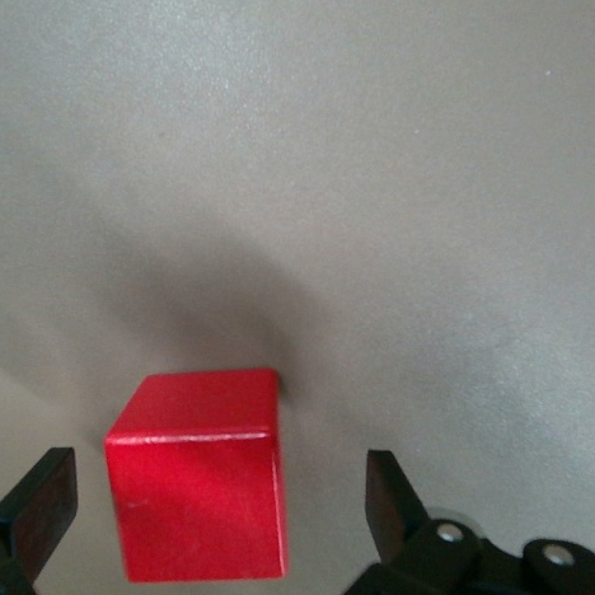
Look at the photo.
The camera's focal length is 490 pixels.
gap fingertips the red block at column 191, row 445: 3.8 centimeters
